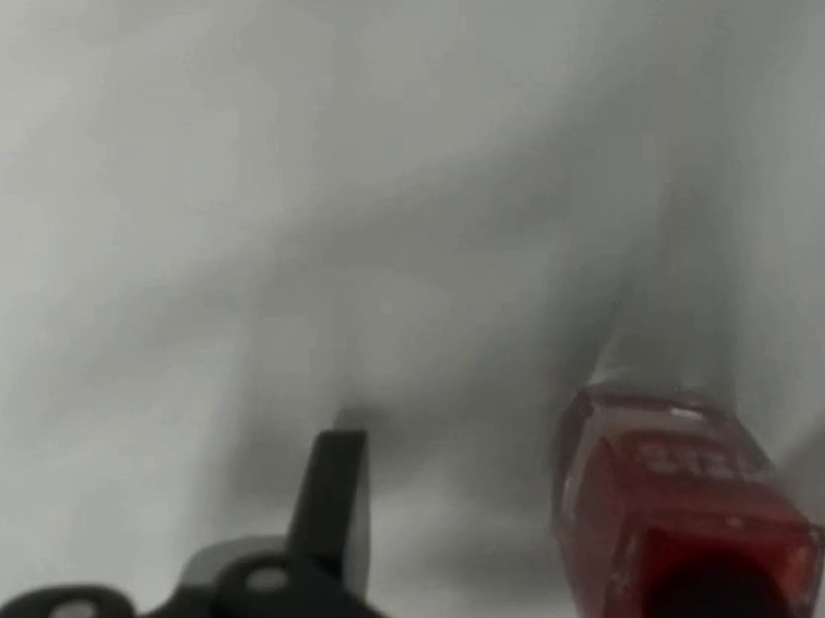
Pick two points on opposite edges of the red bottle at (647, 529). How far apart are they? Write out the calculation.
True span ≈ 3.3 cm
Edges: (562, 555), (779, 490)
Apparent span = √((779 − 562)² + (555 − 490)²) = 227 px
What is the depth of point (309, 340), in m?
0.17
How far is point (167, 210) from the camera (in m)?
0.17
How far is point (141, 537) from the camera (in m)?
0.18
